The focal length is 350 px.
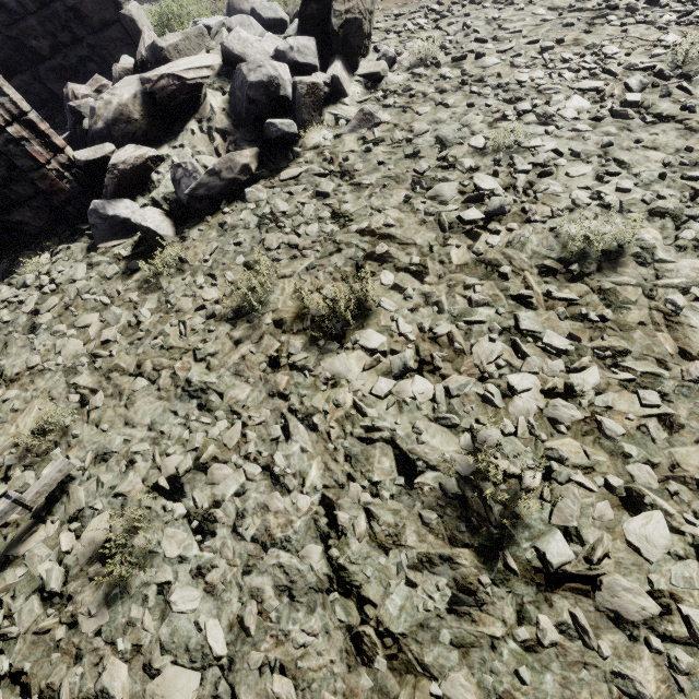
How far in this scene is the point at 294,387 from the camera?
2191mm

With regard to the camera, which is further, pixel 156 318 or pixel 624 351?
pixel 156 318

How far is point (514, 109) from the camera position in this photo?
3.15 meters

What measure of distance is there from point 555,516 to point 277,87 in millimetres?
4073

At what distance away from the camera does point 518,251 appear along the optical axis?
7.66 ft

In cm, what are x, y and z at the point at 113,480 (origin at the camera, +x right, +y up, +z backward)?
(-145, -80, -215)

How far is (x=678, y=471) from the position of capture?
1545mm

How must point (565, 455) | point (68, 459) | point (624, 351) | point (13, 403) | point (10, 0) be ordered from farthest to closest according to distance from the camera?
point (10, 0) > point (13, 403) > point (68, 459) > point (624, 351) > point (565, 455)

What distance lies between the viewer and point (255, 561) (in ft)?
5.73

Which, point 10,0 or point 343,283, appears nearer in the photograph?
point 343,283

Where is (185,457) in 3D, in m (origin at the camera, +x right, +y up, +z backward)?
(-0.98, -0.64, -2.09)

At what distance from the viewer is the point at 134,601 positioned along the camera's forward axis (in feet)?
5.84

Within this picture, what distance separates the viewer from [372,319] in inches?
91.4

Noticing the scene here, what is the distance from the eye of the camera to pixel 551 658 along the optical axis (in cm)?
134

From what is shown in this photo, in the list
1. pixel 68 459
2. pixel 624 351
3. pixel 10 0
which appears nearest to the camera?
pixel 624 351

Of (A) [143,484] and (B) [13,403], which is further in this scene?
(B) [13,403]

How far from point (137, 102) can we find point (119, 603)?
4223mm

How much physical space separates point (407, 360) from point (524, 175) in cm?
181

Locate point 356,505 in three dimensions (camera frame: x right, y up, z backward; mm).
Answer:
(36, -788, -1771)

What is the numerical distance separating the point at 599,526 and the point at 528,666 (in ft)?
2.04

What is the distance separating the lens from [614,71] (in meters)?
3.07

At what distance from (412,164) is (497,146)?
2.32 ft

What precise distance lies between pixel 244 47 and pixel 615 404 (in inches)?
181
